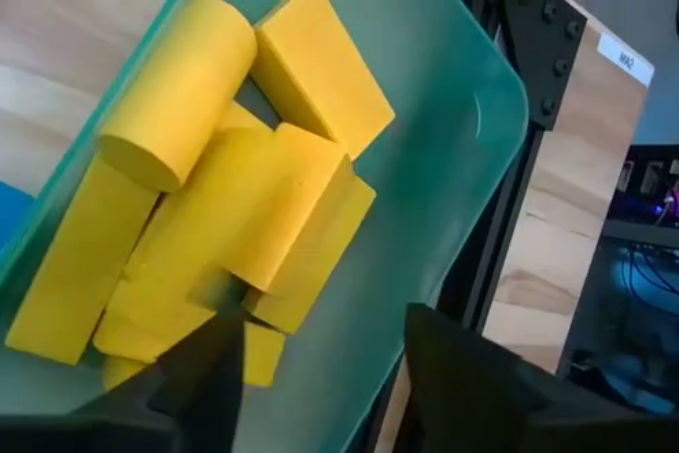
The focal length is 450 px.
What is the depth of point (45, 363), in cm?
17.1
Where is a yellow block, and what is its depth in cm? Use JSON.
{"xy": [310, 73], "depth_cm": 16.1}
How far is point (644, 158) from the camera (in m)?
1.427
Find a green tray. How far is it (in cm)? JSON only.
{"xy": [432, 165], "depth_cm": 19.5}
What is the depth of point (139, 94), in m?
0.131
